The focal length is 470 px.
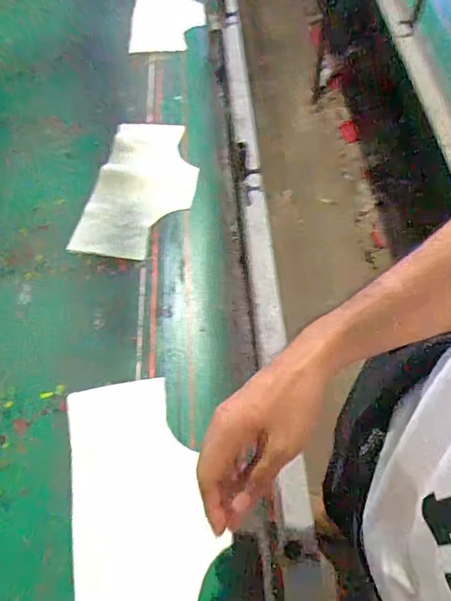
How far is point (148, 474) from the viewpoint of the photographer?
0.492 m

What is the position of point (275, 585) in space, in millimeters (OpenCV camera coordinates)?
(47, 271, 445)

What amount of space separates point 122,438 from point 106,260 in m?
0.255

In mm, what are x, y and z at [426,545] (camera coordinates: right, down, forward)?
(142, 173, 332)

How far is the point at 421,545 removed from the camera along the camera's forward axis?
336mm

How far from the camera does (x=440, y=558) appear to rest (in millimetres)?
315

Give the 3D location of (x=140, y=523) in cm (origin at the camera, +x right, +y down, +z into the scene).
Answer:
(-8.5, 22.2, 46.5)

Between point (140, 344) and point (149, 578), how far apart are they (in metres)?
0.249

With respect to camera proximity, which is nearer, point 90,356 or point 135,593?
point 135,593

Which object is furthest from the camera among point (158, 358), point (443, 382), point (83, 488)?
point (158, 358)

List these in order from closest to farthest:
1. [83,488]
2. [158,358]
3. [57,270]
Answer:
[83,488] → [158,358] → [57,270]

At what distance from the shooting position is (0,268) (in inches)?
24.78

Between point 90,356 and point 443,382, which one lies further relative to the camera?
point 90,356

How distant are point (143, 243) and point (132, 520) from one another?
356mm

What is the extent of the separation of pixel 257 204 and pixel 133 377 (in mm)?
324

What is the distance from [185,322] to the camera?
594mm

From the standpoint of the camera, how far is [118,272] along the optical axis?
0.641 metres

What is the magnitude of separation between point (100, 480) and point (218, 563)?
14.4cm

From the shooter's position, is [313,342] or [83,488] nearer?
[313,342]

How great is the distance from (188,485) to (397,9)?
1130 millimetres

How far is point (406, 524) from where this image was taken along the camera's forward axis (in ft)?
1.152

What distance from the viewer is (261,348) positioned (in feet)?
1.898

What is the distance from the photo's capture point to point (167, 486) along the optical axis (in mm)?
485
